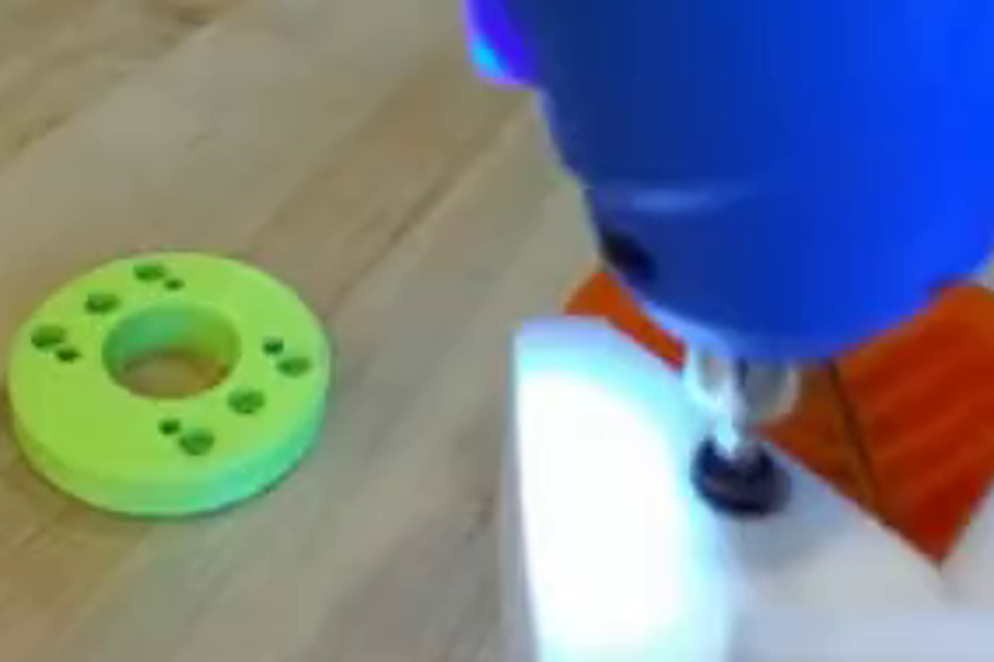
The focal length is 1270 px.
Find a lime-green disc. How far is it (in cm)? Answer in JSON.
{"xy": [173, 355], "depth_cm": 37.7}
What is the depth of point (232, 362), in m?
0.370
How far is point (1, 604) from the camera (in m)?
0.314
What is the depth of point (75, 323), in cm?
36.6
